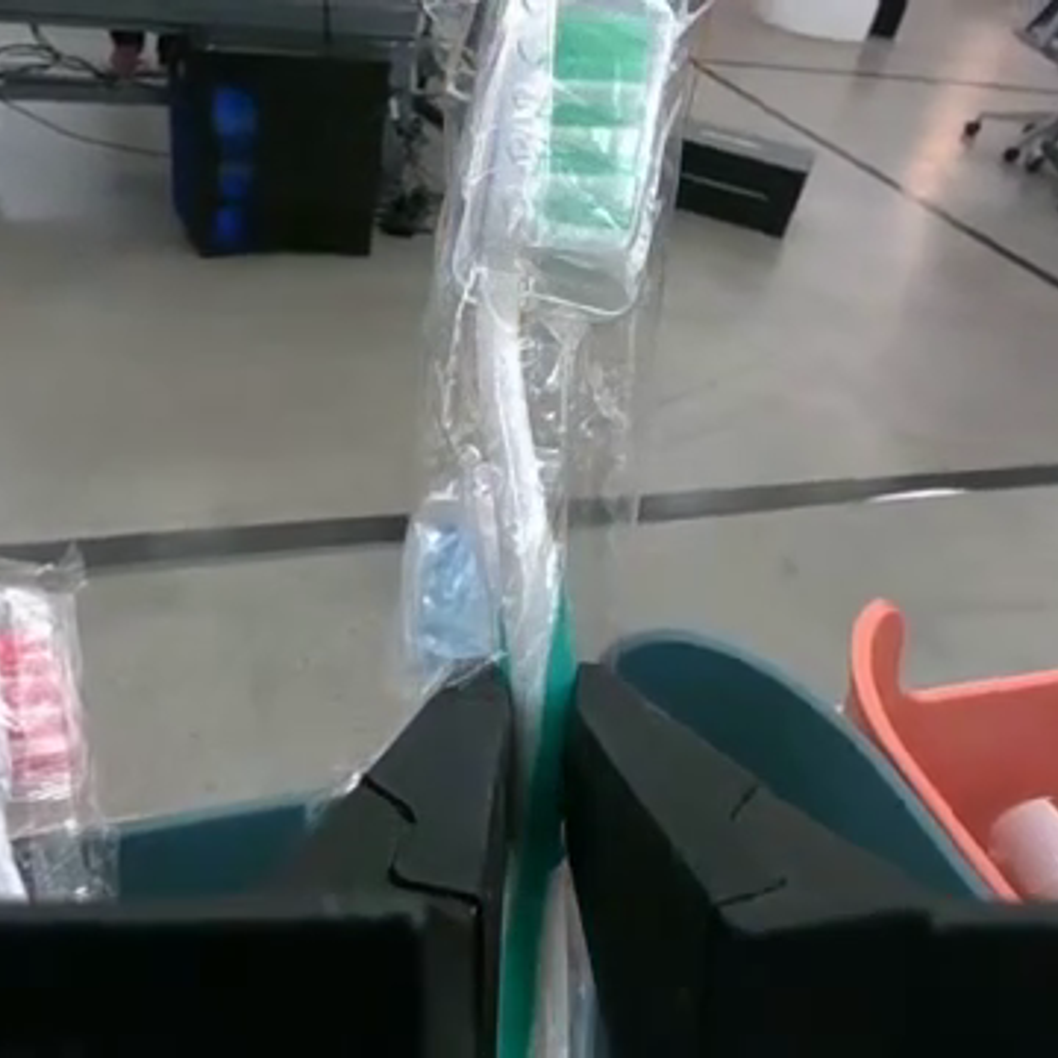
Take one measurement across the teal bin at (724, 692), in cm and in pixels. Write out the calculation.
Actual span: about 6.1 cm
Edges: (646, 635), (982, 882)
Span in pixels = sqrt((982 - 646)^2 + (882 - 635)^2) = 417 px
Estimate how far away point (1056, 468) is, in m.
2.05
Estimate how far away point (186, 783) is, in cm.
117.7
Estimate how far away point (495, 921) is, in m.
0.07
